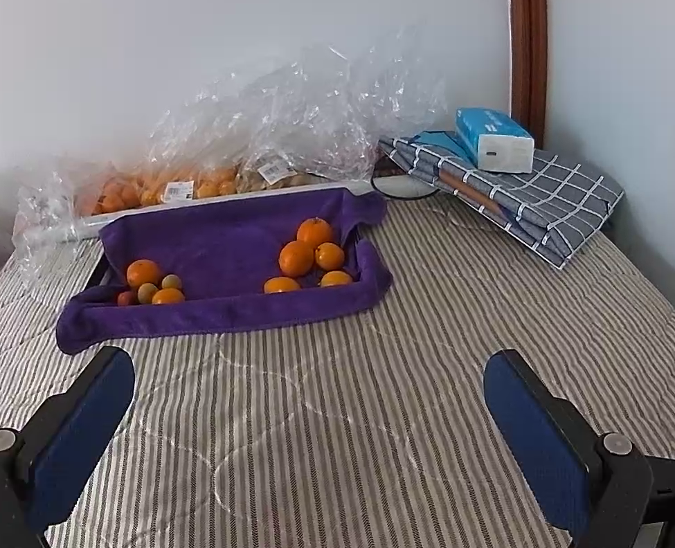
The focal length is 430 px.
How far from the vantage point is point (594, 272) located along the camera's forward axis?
446 millimetres

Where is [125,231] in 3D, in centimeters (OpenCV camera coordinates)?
(-29.4, -5.5, 54.0)

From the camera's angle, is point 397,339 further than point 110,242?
No

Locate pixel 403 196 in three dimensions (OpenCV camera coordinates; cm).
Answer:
(9.5, -10.8, 59.4)

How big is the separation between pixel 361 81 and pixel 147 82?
1.193 feet

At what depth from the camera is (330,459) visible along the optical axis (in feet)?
1.02

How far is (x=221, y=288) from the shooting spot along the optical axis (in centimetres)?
47.6

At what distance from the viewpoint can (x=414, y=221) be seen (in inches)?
22.10

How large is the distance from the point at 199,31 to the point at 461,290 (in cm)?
55.3

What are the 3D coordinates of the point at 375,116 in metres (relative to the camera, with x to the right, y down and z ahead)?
(0.054, -0.213, 0.552)

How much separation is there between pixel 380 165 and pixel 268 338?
33.9 cm

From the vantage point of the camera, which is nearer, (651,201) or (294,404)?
(294,404)

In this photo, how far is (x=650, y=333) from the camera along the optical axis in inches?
14.23

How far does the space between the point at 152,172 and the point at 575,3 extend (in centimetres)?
77.2

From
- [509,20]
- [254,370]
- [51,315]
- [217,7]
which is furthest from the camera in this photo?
[509,20]

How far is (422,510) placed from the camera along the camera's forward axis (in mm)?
271

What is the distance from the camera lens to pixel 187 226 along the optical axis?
0.56 metres

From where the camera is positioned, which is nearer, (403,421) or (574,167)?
(403,421)

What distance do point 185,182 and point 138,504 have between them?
49.4cm

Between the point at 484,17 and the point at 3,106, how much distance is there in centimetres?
91.1

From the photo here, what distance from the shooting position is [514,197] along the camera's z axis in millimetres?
477

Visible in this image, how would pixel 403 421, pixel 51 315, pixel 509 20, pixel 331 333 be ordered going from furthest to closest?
pixel 509 20 > pixel 51 315 > pixel 331 333 > pixel 403 421

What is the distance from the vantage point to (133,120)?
64.2 cm
